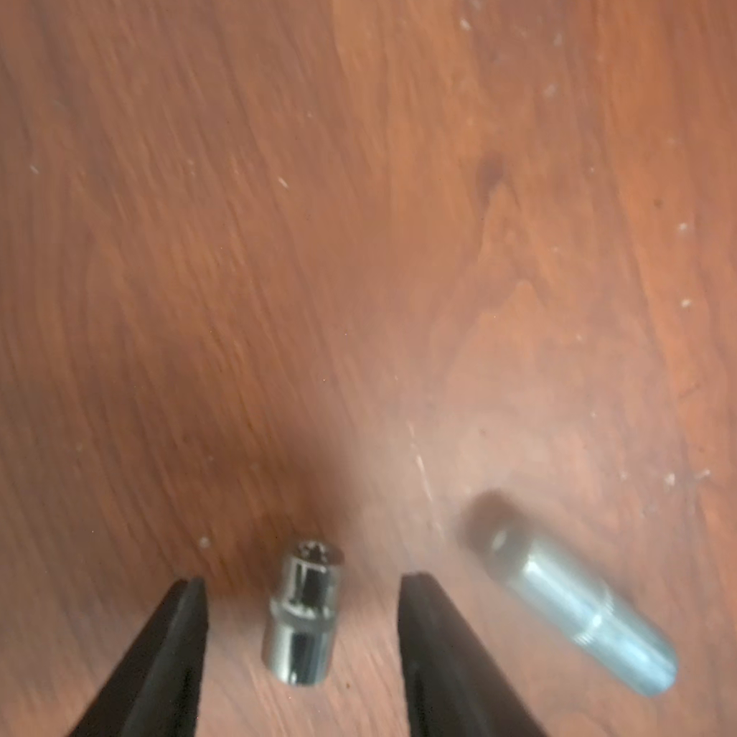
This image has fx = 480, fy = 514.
1. What's the straight-line gap from fingertip to the small socket at (x=300, y=631)? A rough figure will do. Tell me briefly.
Roughly 2 cm.
